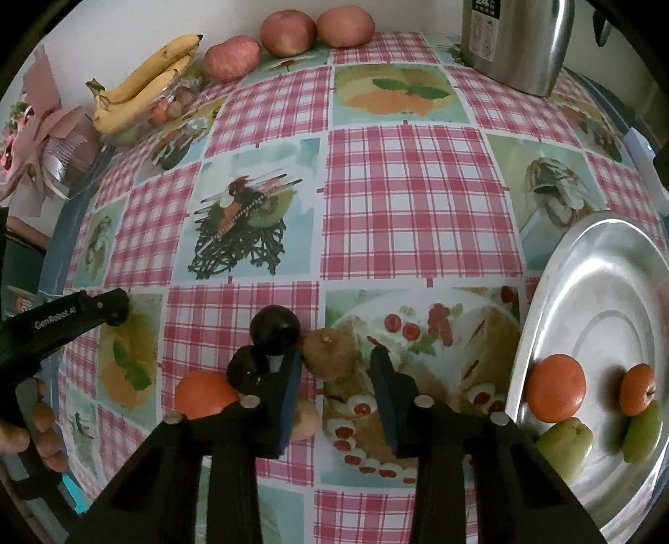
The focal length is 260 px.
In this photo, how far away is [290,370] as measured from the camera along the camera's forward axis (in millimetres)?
100

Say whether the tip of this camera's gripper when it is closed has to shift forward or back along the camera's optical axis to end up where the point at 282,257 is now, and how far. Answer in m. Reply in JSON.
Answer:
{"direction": "forward", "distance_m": 0.028}

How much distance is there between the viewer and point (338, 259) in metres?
0.149

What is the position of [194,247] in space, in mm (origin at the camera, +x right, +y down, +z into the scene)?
(-108, -31, 176)

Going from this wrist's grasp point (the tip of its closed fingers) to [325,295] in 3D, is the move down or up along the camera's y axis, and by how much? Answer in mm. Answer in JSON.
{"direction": "up", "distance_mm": 32}

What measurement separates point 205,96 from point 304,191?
0.904 feet

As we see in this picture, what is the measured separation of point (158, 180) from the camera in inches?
8.42

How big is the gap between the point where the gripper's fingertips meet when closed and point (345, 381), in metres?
0.015

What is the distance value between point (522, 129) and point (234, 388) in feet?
0.954

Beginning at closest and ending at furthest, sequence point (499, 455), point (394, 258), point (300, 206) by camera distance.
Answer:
point (499, 455)
point (394, 258)
point (300, 206)

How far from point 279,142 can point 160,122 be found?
255mm

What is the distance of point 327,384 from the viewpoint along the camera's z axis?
133 mm

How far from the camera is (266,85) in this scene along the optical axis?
0.716 ft

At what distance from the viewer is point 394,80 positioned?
181 millimetres

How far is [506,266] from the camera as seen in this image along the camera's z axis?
4.99 inches

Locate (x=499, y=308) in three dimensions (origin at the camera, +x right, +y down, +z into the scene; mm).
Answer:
(94, 12, 122)

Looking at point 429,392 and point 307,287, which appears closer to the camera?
point 429,392

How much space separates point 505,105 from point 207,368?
33.2cm

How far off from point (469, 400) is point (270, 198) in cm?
18.0

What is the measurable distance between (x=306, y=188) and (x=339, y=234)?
4.4cm

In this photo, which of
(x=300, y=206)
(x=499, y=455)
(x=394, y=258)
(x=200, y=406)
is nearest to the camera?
(x=499, y=455)

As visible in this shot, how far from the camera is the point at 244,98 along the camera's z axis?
0.218 m

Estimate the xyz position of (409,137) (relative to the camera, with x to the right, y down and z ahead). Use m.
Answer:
(0.057, -0.111, 0.161)

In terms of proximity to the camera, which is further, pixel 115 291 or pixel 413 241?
pixel 115 291

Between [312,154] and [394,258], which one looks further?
[312,154]

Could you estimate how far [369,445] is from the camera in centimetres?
11.9

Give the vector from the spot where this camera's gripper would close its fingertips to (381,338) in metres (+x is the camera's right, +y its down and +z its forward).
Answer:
(0.024, -0.009, 0.004)
